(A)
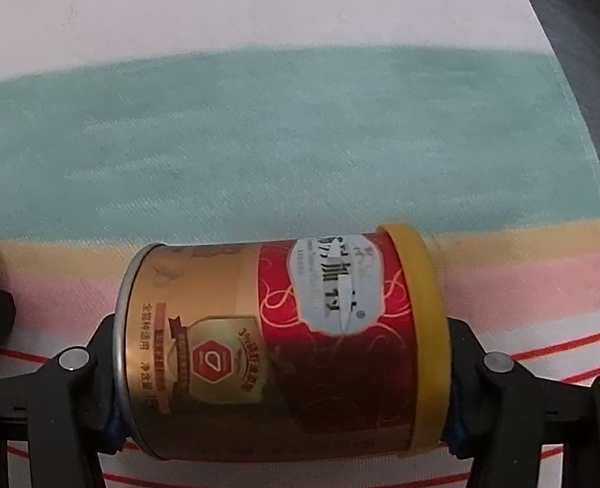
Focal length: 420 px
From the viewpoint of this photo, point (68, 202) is 0.142 meters away.
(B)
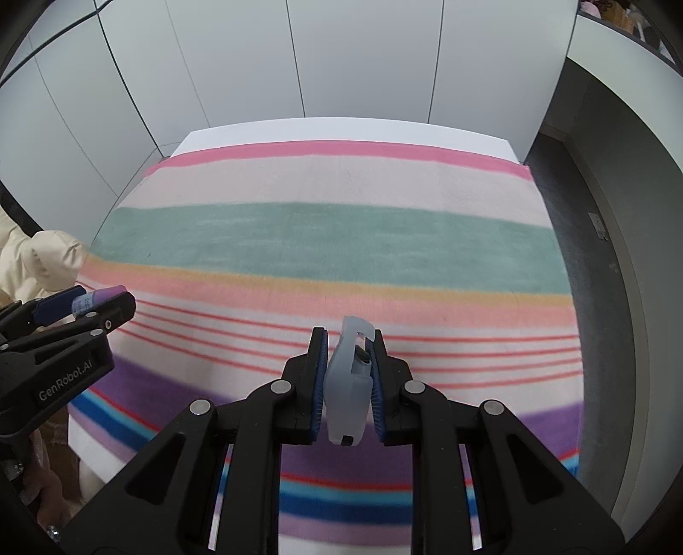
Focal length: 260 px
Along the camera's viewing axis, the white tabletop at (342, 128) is 0.327 meters out.
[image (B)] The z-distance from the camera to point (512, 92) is 0.599 meters.
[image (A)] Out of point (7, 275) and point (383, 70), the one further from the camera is point (383, 70).
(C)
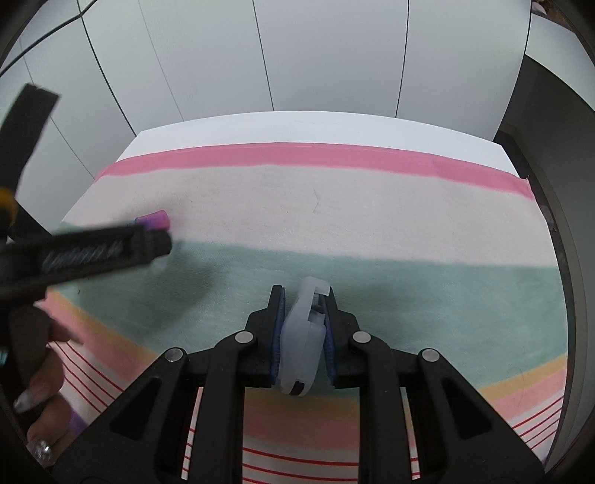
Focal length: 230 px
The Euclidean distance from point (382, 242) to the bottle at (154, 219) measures 0.172 meters.
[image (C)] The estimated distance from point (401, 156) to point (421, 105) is 0.674 meters.
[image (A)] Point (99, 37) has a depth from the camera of 0.169 meters.
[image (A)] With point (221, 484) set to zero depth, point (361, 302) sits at -0.035 meters.
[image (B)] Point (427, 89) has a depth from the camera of 0.700 meters.
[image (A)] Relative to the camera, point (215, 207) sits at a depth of 0.141 meters.
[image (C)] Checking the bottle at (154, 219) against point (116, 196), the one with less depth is the bottle at (154, 219).
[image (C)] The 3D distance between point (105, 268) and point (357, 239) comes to 0.145 meters.
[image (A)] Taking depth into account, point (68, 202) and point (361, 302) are 0.120 meters apart.
